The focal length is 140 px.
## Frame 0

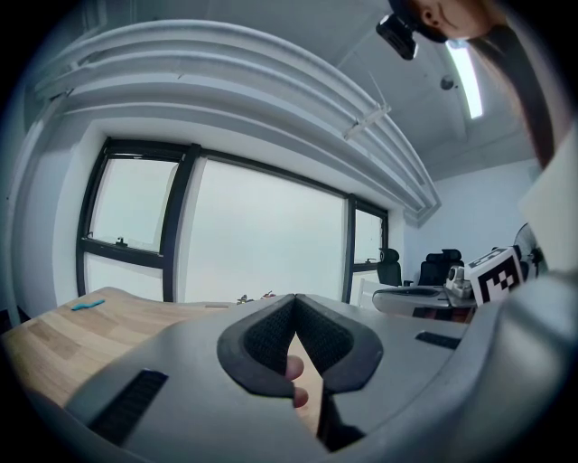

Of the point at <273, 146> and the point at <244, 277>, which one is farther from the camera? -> the point at <244, 277>
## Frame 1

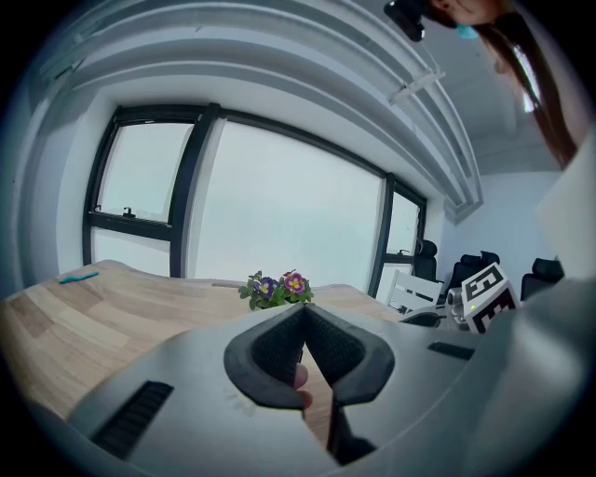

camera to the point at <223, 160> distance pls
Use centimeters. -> 80 cm
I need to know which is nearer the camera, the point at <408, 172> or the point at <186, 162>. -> the point at <186, 162>
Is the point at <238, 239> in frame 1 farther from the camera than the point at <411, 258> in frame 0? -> no
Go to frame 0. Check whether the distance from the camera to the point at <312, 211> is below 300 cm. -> yes
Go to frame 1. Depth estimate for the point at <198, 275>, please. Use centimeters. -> 82 cm
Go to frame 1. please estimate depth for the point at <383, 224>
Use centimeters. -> 129 cm
